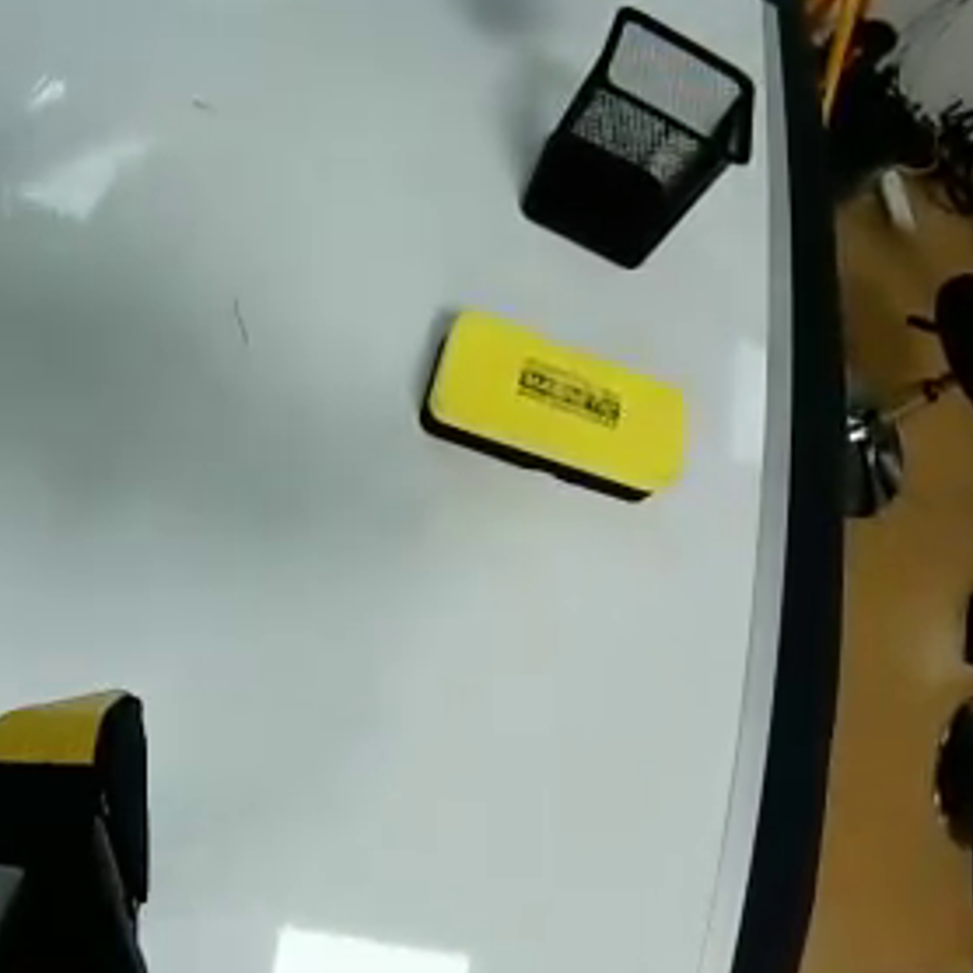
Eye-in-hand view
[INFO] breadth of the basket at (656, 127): 71 millimeters
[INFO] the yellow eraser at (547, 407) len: 110 millimeters
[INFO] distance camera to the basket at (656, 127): 303 millimeters
